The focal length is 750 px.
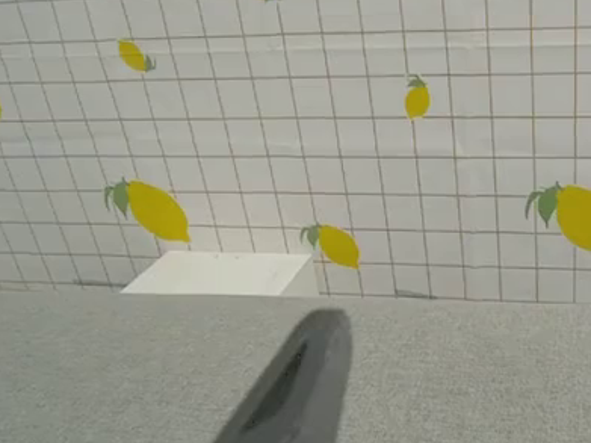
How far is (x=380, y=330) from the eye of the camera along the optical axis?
0.43 metres

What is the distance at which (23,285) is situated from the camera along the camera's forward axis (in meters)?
1.28

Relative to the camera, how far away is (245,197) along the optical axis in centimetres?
105.2

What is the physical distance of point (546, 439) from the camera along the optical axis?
310 millimetres

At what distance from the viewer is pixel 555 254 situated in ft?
2.98

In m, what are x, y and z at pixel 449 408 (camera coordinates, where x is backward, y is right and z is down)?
(-0.345, 0.073, 0.089)

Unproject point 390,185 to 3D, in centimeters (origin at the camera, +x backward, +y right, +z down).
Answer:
(-95.9, 12.4, -4.6)

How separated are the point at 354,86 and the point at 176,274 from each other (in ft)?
1.18

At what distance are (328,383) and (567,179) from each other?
2.732ft

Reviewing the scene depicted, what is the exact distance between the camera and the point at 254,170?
1.03 m

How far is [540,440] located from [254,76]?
730mm

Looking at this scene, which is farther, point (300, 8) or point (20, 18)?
point (20, 18)

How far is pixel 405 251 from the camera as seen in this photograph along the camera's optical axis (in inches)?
39.00

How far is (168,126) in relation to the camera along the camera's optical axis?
1.05 metres

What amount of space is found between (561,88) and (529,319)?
0.49 m

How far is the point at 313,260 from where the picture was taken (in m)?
1.05

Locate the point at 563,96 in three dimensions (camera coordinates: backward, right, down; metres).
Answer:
(-0.825, 0.306, -0.146)

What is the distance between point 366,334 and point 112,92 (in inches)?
28.43

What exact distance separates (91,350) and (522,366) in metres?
0.25
